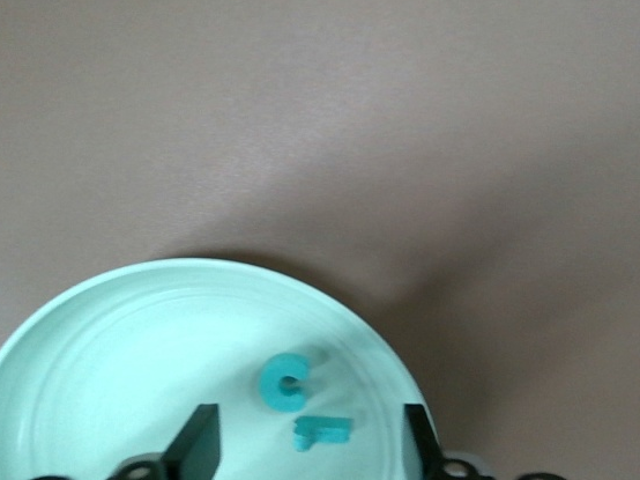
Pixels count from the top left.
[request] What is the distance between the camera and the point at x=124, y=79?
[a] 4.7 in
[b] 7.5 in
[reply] [b]
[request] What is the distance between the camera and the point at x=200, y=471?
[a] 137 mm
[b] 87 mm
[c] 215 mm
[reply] [a]
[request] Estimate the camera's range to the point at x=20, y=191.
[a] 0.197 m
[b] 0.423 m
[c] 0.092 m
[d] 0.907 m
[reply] [a]
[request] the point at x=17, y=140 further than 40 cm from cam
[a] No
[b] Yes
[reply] [a]
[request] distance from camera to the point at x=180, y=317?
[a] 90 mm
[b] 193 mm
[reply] [b]
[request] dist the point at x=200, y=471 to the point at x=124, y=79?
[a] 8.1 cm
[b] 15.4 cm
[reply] [b]
